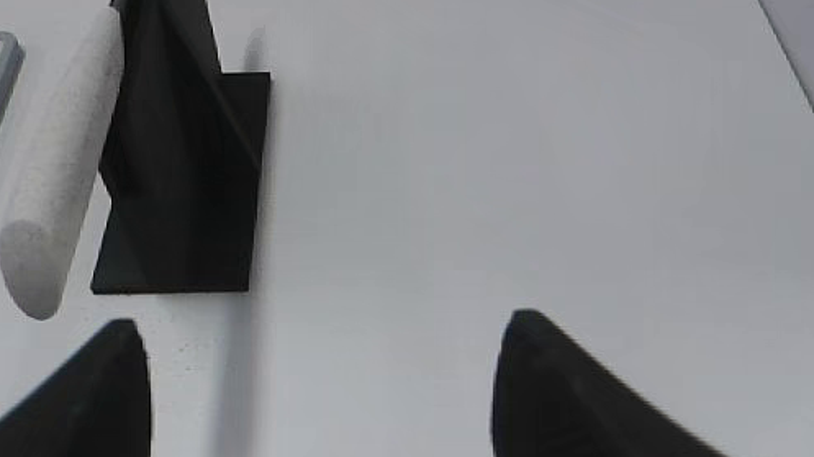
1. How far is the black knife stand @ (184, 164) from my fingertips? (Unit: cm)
~28.7 cm
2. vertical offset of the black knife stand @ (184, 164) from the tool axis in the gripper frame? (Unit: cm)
down by 6.8 cm
